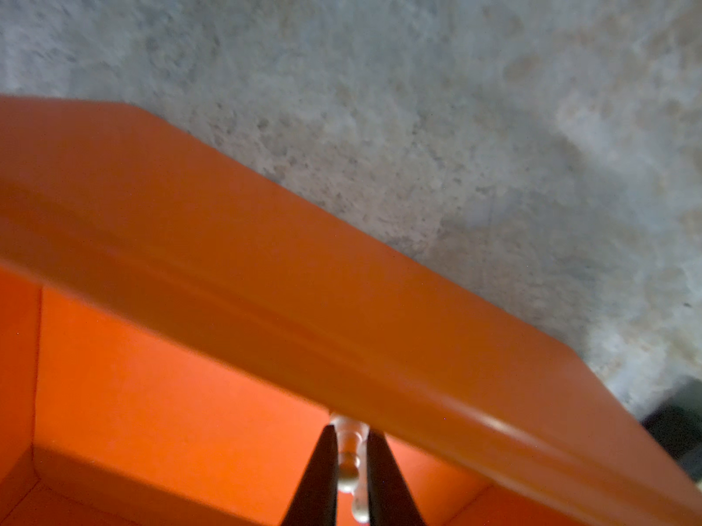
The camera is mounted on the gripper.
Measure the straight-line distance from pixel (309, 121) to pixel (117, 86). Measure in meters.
0.050 m
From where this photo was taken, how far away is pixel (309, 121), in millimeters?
78 mm
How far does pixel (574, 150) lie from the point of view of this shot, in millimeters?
78 mm
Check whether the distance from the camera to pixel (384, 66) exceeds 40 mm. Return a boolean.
True
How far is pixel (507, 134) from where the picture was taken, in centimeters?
7.7 cm
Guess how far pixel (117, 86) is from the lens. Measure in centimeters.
7.7 cm
